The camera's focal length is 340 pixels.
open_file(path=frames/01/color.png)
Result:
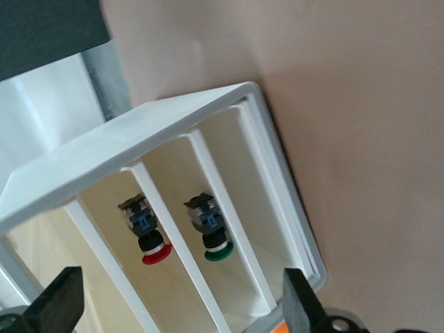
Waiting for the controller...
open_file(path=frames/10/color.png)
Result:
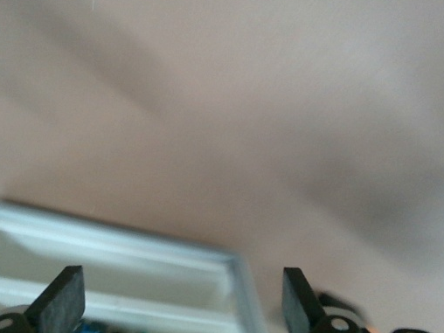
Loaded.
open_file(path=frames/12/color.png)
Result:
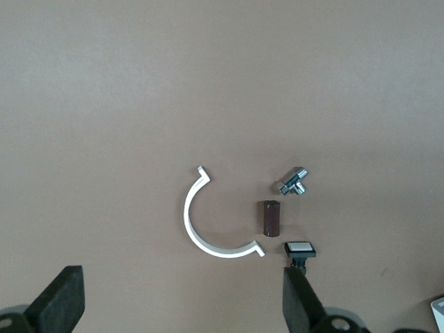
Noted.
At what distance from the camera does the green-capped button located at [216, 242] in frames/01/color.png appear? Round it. Around 41 cm.
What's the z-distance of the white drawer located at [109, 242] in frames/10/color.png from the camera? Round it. Approximately 35 cm.
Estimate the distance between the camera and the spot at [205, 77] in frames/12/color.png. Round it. Roughly 58 cm.
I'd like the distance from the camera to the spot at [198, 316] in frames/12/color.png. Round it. 66 cm.
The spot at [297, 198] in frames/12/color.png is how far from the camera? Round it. 63 cm from the camera.
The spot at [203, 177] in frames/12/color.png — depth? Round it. The depth is 60 cm.
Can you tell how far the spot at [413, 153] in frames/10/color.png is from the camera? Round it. Approximately 35 cm.
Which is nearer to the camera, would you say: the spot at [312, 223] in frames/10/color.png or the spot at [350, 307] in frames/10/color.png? I'd say the spot at [312, 223] in frames/10/color.png.
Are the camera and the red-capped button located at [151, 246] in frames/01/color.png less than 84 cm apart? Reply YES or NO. YES
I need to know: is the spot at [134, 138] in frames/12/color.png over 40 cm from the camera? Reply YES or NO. YES
